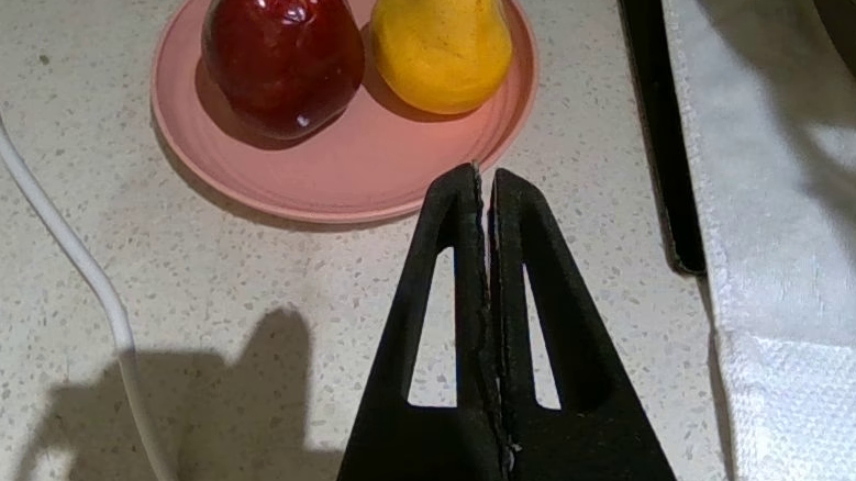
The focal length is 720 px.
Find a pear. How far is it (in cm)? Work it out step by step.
Position in the image: (441, 41)
Endpoints: (372, 37), (503, 17)
Apparent size = √((503 - 372)² + (37 - 17)²) = 133 px
True size ≈ 6.2 cm
Distance = focal length × true size / apparent size = 720 × 6.2 / 133 = 33.6 cm
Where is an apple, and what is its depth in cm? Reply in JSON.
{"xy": [285, 48], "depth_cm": 30.5}
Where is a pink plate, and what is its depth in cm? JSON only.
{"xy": [353, 175], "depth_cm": 34.1}
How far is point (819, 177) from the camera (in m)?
0.340
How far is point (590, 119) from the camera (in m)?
0.362
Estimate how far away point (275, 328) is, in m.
0.303
